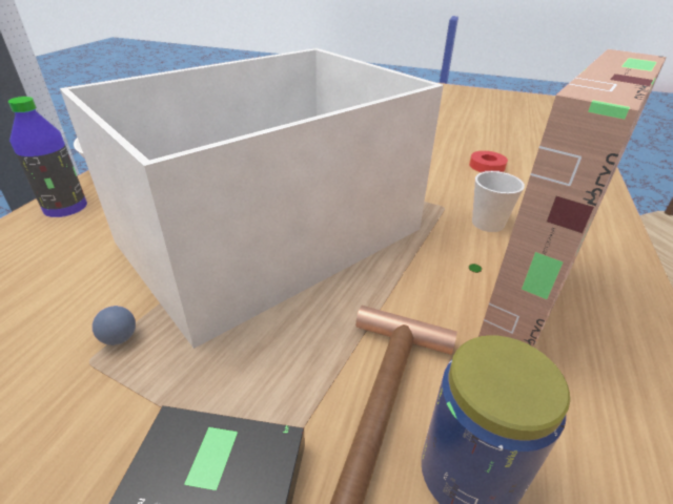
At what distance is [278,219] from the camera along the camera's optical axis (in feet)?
1.522

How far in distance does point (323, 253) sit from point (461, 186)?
37.6cm

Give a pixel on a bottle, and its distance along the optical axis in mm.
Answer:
(45,161), 630 mm

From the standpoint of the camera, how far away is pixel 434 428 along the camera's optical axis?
323 millimetres

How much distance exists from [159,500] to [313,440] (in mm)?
134

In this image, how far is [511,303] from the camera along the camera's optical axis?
16.80 inches

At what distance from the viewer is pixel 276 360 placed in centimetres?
46.1

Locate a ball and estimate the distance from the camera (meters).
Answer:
(114, 326), 0.450 meters

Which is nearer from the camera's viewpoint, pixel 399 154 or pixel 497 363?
pixel 497 363

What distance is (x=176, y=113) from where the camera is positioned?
1.942 feet

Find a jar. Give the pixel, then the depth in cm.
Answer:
[493,422], 26.5 cm

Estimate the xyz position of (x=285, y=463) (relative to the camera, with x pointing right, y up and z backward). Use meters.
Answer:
(-0.041, -0.171, -0.344)

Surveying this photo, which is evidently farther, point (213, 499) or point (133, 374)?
point (133, 374)

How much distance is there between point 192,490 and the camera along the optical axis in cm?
32.6

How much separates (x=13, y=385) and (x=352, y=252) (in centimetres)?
40.4

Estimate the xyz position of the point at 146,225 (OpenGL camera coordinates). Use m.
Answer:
(-0.185, 0.026, -0.417)

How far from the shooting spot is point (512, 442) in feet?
0.882

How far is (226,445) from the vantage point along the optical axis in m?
0.355

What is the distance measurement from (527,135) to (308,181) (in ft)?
2.451
